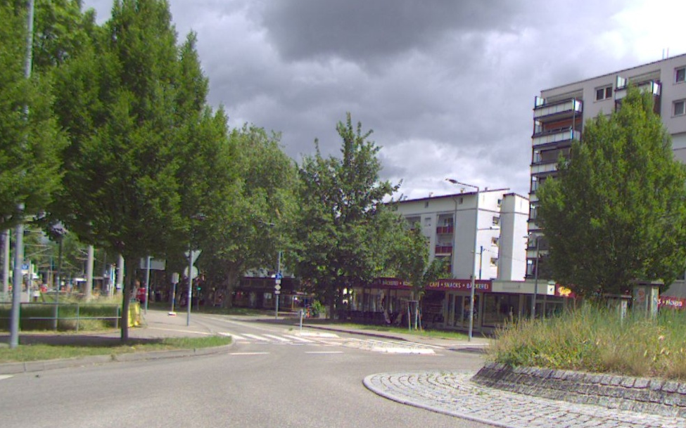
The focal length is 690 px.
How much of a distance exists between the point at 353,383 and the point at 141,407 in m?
3.94

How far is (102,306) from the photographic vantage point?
30234 millimetres

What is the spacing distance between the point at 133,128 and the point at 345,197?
36078mm

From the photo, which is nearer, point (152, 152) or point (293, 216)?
point (152, 152)

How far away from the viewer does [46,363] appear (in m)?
13.0

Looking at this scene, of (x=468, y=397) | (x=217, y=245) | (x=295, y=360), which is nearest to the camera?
(x=468, y=397)

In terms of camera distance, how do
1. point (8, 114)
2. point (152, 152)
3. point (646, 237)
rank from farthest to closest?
point (646, 237) → point (152, 152) → point (8, 114)

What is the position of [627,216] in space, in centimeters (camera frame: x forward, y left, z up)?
(2563, -1066, -9)

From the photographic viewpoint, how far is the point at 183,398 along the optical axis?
9.02 m

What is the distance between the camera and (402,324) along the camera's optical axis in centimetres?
4505

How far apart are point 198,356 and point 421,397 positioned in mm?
8894

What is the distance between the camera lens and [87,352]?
1469 centimetres

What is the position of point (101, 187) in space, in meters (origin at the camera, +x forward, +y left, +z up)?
(16.97, 5.74, 0.57)

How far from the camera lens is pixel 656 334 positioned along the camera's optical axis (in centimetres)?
898

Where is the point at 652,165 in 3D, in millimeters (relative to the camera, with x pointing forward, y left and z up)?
(28043, -12617, 1894)

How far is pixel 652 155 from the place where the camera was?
27.8m

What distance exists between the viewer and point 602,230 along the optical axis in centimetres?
2623

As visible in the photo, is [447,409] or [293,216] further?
[293,216]

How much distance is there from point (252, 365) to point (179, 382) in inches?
152

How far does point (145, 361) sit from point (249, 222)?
191 ft

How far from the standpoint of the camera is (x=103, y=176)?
17.4m

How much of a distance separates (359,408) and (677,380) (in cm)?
383

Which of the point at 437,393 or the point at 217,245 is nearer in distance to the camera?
the point at 437,393
